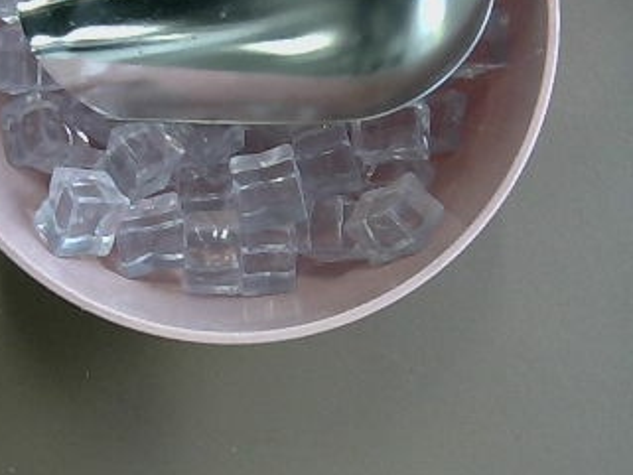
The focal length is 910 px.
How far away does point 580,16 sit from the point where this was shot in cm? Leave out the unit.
38.5

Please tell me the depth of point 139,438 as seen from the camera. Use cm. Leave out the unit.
36.0

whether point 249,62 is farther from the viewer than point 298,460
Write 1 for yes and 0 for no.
0

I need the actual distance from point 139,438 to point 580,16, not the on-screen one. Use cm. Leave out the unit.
24.9

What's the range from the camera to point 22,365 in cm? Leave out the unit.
36.0

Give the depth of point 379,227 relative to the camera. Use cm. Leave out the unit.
30.9

